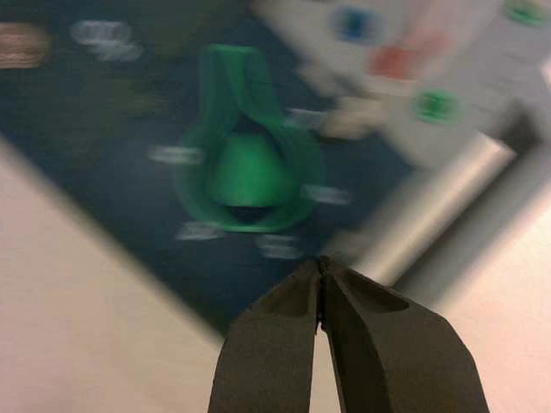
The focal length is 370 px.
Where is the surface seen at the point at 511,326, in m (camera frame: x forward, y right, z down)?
(0.223, 0.151, 0.077)

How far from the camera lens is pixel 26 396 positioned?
0.231 metres

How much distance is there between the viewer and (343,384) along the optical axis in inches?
4.16

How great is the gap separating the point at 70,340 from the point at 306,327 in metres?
0.204

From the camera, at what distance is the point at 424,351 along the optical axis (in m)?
0.071

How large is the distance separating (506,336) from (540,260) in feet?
0.175

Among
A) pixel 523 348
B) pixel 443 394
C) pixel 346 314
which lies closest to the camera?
pixel 443 394

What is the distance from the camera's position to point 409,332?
0.077m

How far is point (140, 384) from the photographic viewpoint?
23.1 cm

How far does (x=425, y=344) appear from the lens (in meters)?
0.073

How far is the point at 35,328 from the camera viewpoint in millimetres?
228

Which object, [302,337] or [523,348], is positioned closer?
[302,337]

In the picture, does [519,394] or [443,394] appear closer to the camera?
[443,394]

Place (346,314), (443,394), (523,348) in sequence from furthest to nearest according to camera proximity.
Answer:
1. (523,348)
2. (346,314)
3. (443,394)

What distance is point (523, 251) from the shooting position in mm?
218

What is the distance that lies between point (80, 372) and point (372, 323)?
0.714 ft

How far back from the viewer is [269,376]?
7.0cm

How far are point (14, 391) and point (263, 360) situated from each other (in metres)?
0.237

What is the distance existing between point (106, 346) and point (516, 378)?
0.260 metres

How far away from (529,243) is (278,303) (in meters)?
0.201

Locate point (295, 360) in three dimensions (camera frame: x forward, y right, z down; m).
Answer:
(0.071, 0.004, 0.030)

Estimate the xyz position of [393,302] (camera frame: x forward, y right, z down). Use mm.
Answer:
(94, 31, 25)
